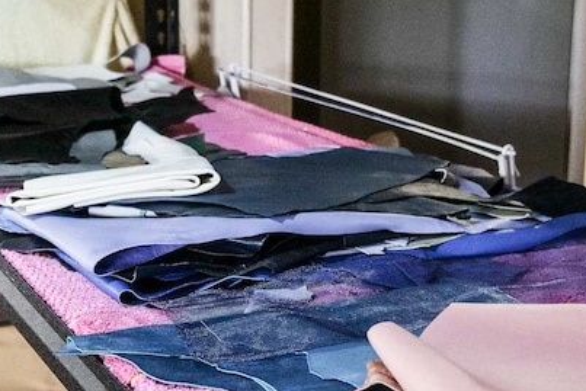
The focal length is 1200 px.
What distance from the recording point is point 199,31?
237 centimetres

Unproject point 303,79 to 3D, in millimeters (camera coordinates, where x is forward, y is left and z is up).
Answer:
(2847, -23, 274)

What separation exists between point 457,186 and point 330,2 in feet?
5.11

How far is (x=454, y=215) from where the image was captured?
1267 mm

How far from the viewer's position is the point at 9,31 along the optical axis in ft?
6.98

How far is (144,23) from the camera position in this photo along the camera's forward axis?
2.31m

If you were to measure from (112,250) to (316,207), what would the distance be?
0.25 metres

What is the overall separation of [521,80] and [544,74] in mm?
74

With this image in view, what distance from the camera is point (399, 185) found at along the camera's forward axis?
4.29ft

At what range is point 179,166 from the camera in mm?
1279

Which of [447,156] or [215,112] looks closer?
[215,112]

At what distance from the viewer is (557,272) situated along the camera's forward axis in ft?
3.67

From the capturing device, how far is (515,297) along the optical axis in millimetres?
1035

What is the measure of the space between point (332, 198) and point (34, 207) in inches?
12.0

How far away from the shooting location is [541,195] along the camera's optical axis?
1.30m

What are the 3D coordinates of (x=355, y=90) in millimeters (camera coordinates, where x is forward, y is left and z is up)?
(2905, -149, 251)

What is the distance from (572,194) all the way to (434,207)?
150 millimetres

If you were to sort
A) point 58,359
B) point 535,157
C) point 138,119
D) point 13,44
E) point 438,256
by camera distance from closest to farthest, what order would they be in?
point 58,359
point 438,256
point 138,119
point 13,44
point 535,157

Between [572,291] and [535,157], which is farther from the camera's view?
[535,157]

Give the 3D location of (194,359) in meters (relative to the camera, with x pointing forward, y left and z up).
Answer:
(0.87, 0.07, -0.12)

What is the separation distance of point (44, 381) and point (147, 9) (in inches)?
37.1

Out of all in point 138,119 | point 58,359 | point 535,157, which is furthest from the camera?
point 535,157
